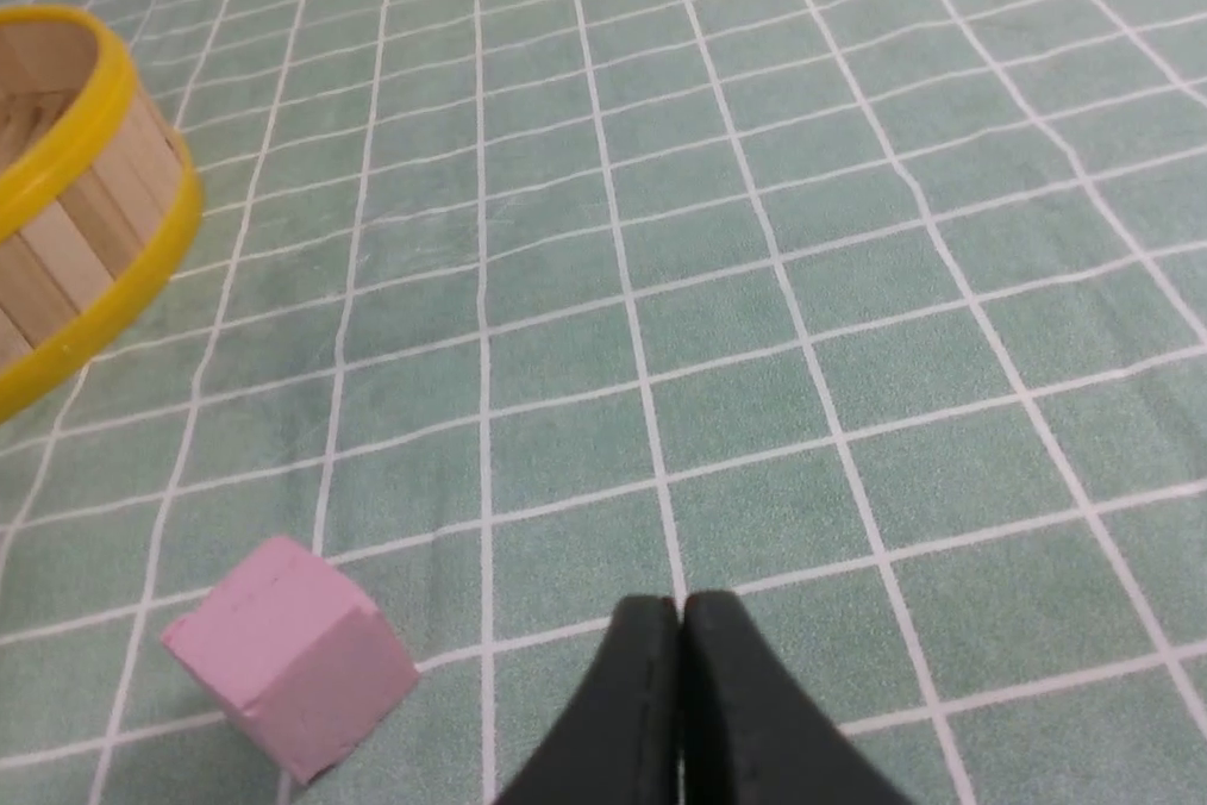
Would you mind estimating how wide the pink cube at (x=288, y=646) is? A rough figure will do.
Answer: 5 cm
